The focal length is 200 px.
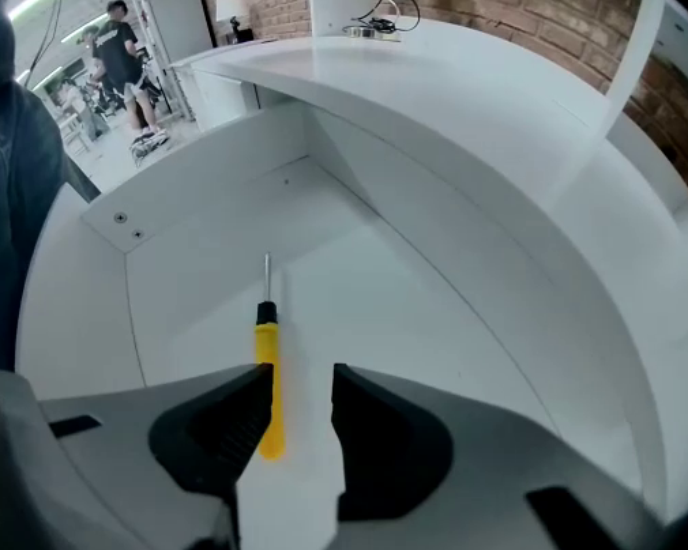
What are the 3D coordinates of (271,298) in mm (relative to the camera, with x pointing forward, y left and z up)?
(173, 63, -22)

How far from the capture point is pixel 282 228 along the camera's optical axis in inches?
8.07

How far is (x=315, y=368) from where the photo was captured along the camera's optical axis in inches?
5.91

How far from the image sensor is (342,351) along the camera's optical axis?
157 mm

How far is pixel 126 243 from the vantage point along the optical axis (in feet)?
0.553

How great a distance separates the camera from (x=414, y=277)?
0.604 feet

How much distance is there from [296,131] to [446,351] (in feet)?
0.948

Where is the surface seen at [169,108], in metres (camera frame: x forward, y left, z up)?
(1.971, 2.725, 2.745)

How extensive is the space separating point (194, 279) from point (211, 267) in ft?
0.075

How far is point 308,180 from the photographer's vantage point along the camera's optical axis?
0.777 feet

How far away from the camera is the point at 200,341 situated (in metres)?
0.151

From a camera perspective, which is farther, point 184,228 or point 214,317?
point 184,228

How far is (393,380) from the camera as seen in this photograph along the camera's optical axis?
0.088 metres

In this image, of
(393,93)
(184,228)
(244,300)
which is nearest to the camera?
(393,93)

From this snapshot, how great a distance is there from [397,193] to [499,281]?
10.8 cm

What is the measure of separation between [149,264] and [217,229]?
97 millimetres

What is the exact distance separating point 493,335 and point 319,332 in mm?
149

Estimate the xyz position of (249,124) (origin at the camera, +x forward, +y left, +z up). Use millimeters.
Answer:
(181, 100, 171)

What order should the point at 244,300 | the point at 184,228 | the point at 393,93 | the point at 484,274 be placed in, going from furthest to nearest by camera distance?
the point at 184,228
the point at 244,300
the point at 484,274
the point at 393,93

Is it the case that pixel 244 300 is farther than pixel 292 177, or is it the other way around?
pixel 292 177

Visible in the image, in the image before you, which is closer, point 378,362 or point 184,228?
point 378,362

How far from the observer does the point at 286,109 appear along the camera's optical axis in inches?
7.60

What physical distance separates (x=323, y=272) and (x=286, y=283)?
0.035m
